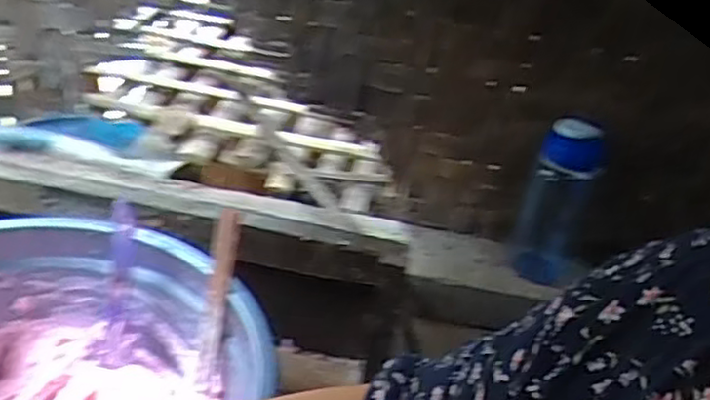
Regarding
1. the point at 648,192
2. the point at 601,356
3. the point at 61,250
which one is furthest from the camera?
the point at 648,192

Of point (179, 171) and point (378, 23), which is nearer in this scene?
point (378, 23)

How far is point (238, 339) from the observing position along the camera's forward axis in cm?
62.8

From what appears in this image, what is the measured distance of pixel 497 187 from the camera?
855 mm

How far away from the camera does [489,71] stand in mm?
757

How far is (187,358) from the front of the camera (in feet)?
2.355

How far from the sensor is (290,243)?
724 mm

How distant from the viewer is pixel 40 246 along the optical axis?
0.704 m

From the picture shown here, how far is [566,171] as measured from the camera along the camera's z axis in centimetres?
75.1

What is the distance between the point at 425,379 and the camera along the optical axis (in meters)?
0.383

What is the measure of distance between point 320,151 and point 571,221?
35.5cm

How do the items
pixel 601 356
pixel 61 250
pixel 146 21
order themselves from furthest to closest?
pixel 146 21 → pixel 61 250 → pixel 601 356

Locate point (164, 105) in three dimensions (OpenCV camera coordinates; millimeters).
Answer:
(-278, -137, 1017)

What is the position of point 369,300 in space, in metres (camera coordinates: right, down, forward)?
(0.015, 0.106, 0.736)

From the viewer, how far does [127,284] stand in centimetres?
71.3

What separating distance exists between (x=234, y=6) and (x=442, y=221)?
1.203 ft

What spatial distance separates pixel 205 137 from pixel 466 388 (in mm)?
712

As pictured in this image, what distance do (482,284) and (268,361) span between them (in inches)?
12.55

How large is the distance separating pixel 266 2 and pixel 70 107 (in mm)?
357

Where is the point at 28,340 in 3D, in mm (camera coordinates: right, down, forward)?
(-347, 149, 742)

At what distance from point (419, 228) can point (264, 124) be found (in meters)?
0.274

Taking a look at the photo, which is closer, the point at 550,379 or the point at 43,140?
the point at 550,379

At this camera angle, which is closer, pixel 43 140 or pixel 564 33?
pixel 564 33
